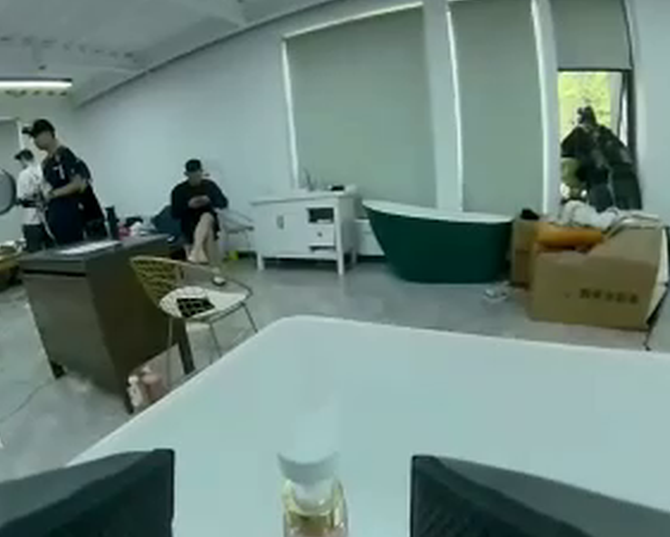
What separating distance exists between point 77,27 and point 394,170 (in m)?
3.558

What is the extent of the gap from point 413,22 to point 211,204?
258.9cm

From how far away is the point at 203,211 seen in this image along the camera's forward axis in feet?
11.034

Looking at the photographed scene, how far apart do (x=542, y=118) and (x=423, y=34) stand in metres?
1.282

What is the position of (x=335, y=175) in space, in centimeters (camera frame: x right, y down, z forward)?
(0.8, -98.0, 375.2)

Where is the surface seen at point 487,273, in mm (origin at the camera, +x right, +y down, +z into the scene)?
(1227, 31, 2821)

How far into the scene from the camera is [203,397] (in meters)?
0.669

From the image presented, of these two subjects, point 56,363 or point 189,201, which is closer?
point 56,363

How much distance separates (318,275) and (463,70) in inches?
90.16

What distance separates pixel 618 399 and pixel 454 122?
295.9 centimetres

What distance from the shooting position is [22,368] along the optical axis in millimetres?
1794

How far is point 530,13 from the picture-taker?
2579 mm

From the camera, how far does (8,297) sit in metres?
3.365

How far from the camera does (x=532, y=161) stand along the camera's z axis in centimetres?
294.8

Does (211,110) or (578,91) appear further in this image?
(211,110)

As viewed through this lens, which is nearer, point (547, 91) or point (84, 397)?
point (84, 397)

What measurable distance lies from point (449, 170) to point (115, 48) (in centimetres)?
406.6

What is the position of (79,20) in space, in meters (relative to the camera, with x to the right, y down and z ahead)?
(-2.416, -2.495, 2.642)

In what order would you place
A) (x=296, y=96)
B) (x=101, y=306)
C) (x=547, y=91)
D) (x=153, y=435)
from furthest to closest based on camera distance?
1. (x=296, y=96)
2. (x=547, y=91)
3. (x=101, y=306)
4. (x=153, y=435)

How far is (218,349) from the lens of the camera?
77.09 inches

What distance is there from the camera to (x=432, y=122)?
3212 mm

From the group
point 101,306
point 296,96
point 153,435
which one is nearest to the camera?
point 153,435

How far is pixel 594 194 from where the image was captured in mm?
2482
